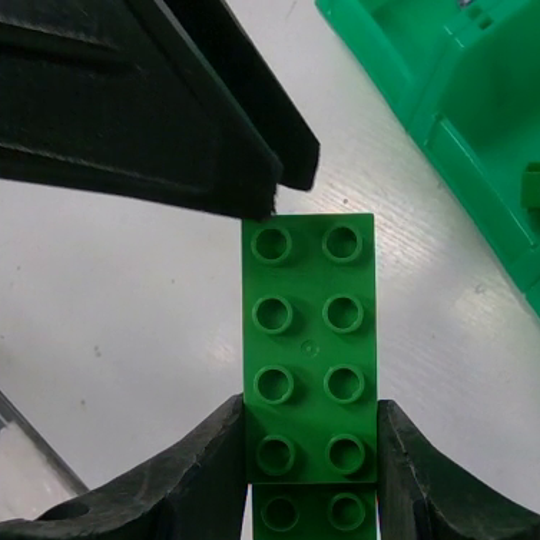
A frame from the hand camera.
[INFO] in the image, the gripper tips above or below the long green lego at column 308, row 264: Below.
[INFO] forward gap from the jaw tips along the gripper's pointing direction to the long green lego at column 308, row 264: 1.4 cm.
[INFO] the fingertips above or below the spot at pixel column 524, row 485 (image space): Above.
